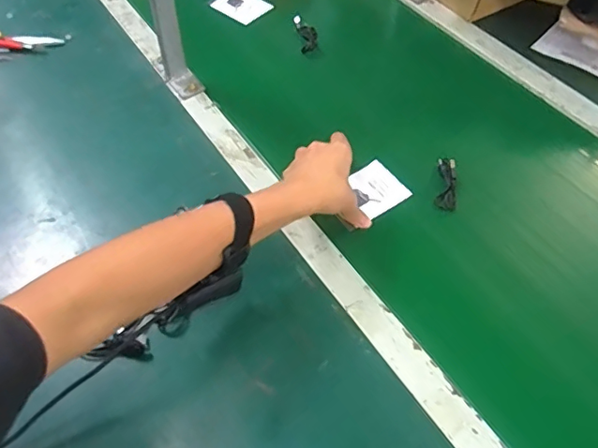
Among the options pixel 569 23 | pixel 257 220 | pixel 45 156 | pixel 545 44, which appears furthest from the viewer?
pixel 545 44

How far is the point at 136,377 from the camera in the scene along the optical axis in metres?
0.503

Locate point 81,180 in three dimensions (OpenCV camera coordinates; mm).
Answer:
(-274, -55, 640)

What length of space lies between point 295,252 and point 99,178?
0.877 ft

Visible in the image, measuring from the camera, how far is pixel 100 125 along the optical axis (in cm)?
70.6

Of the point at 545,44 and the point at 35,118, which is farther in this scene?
the point at 545,44

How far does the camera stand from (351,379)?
0.516 metres

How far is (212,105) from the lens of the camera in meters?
0.747

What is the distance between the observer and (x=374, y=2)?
3.034 ft

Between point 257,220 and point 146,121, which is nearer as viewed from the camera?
point 257,220

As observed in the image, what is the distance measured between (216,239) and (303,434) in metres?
0.197

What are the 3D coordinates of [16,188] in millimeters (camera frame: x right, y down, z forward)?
(-353, -44, 629)

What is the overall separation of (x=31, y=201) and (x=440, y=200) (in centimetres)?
50.1

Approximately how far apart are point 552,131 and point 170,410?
73.2 cm

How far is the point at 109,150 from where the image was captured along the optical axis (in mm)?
675

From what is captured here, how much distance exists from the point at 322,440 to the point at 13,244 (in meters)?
0.410

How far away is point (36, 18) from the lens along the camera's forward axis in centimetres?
87.0

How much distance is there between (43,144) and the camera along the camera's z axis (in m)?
0.675

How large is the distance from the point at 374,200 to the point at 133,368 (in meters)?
0.347

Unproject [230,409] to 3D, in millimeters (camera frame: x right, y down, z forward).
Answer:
(-66, 176, 493)

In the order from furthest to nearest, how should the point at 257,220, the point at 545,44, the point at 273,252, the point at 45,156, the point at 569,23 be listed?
the point at 545,44, the point at 569,23, the point at 45,156, the point at 273,252, the point at 257,220

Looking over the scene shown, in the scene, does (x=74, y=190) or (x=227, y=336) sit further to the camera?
(x=74, y=190)

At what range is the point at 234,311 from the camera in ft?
1.802
